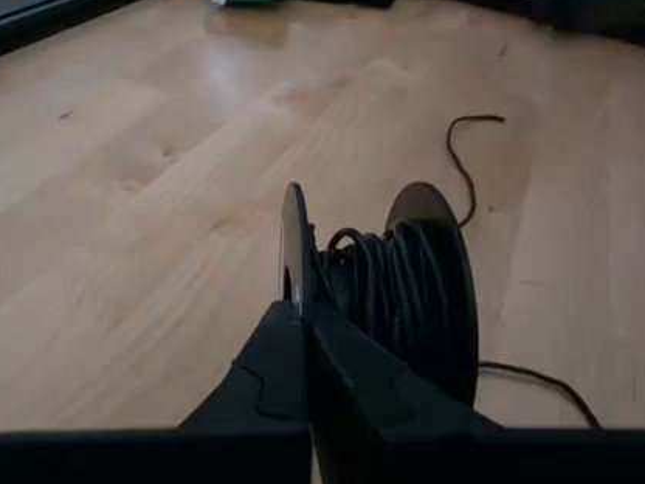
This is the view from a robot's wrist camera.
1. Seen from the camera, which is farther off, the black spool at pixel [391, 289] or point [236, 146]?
point [236, 146]
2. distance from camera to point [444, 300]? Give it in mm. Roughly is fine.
approx. 127 mm
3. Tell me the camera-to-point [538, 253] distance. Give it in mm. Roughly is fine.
approx. 257 mm
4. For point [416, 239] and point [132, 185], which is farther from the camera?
point [132, 185]
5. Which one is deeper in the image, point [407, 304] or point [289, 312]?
point [407, 304]
